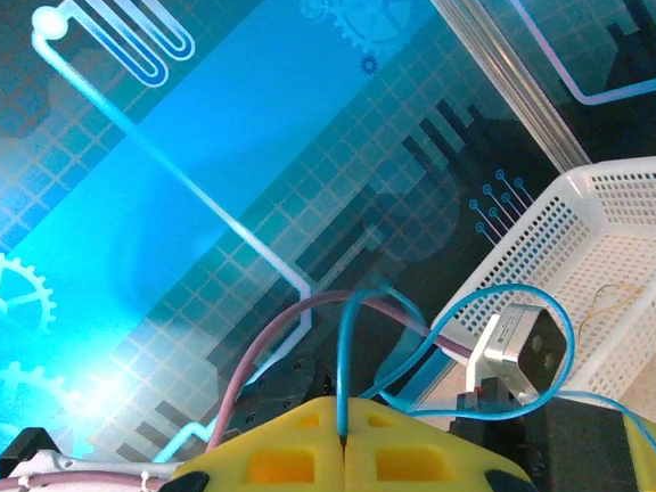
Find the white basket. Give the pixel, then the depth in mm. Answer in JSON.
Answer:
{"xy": [611, 230], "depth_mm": 657}

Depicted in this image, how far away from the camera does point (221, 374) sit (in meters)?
0.701

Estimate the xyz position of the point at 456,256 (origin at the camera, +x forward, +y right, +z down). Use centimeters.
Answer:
(78.3, 22.7, 1.9)

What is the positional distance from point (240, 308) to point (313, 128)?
11.87 inches

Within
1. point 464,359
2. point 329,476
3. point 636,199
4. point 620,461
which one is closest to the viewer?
point 329,476

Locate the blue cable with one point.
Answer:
[428, 333]

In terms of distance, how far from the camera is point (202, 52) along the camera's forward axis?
25.32 inches

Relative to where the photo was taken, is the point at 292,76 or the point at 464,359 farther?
the point at 292,76

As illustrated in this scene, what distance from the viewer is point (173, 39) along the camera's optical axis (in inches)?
24.86

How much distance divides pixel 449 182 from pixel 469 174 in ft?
0.139

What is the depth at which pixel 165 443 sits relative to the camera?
69.1 centimetres

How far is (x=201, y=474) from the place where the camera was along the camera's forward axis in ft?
0.209

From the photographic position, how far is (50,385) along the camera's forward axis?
2.100 ft

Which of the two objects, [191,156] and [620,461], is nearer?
[620,461]

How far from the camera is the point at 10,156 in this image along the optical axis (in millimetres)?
598

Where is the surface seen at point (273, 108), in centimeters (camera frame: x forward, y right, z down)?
(67.7, -8.1, -20.6)

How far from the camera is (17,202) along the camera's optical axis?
1.987 feet

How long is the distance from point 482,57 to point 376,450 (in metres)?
0.800

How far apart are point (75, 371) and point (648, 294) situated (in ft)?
2.382
